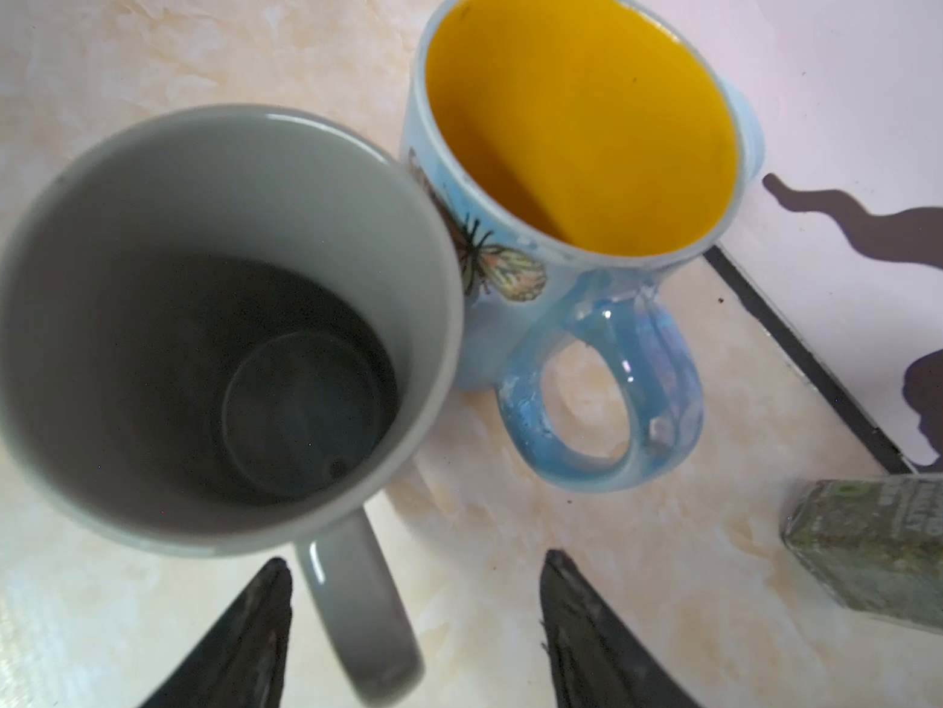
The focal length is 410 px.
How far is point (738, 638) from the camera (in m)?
0.176
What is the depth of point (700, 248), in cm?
8.8
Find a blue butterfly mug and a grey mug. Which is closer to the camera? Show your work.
Blue butterfly mug: at (564, 81), depth ≈ 12.3 cm
Grey mug: at (190, 162), depth ≈ 8.6 cm
Comparison: 8.6 < 12.3
Closer: grey mug
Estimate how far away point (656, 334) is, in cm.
9.4
